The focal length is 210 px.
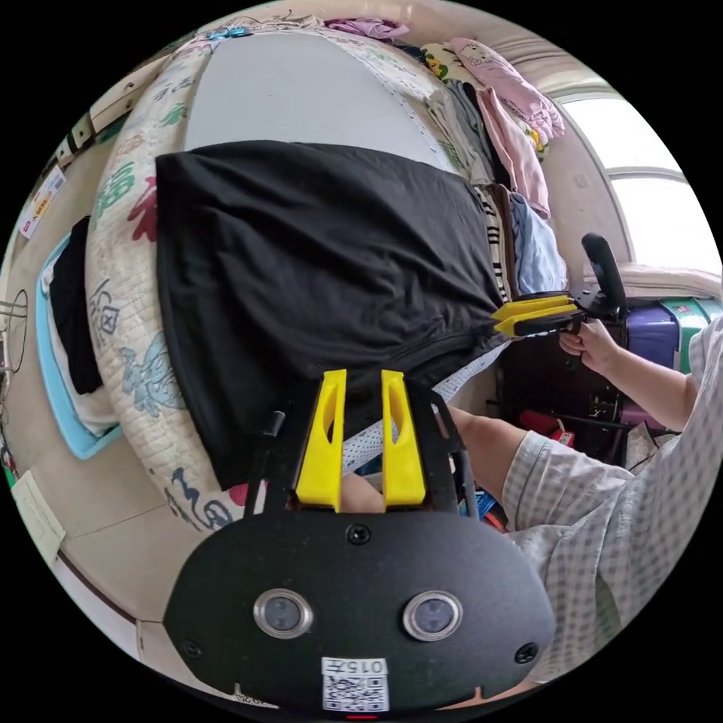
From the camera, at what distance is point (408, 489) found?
6.1 cm

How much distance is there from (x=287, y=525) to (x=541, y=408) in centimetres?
148.1

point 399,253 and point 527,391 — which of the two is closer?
point 399,253

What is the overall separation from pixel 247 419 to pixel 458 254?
379mm

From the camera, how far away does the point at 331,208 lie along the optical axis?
197mm

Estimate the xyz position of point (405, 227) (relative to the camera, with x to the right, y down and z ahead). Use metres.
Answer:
(0.055, -0.185, 0.240)

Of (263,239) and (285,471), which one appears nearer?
(285,471)

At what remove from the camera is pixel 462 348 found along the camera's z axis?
12.14 inches

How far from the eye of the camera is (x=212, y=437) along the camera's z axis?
0.167m

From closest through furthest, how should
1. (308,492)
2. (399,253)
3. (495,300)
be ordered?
(308,492) < (399,253) < (495,300)

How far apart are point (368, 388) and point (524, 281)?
0.488 meters

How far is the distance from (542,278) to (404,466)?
2.018 ft

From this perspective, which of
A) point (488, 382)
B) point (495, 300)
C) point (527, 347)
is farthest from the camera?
point (488, 382)

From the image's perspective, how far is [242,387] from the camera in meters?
0.180

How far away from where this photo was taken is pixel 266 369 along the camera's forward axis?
18.9cm

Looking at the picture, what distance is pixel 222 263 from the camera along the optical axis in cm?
15.7

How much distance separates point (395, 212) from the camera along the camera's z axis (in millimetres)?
229

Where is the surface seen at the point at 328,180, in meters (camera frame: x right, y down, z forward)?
(-0.041, -0.216, 0.183)

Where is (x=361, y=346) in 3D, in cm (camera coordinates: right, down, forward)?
(-0.3, -2.4, 23.0)

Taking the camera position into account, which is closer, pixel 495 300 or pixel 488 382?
pixel 495 300

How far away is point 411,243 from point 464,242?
0.140 meters

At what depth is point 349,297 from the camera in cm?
21.9

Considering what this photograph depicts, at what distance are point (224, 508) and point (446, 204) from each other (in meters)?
0.535
